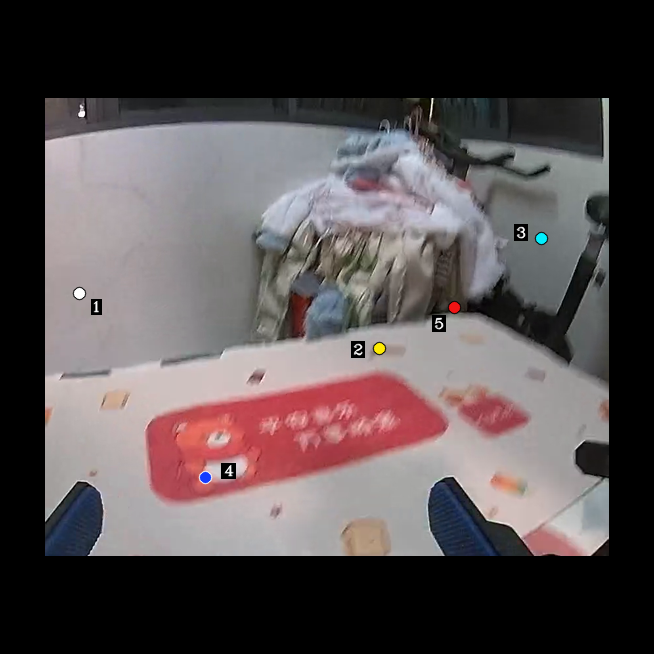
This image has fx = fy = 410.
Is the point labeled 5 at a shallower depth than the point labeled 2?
No.
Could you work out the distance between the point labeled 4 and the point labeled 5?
37.2 inches.
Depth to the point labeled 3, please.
57.0 inches.
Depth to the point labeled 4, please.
15.8 inches.
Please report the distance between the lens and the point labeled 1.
41.4 inches.
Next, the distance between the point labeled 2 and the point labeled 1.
35.5 inches.
